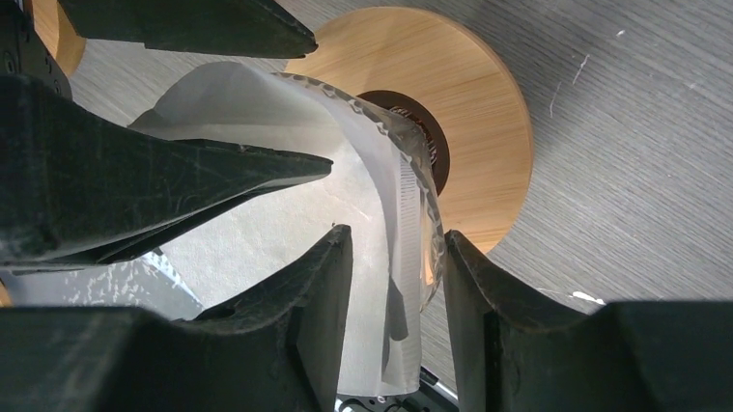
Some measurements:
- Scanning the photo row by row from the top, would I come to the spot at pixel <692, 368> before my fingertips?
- No.
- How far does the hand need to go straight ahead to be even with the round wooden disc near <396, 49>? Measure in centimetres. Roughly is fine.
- About 6 centimeters, forward only.
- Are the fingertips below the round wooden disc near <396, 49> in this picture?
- Yes.
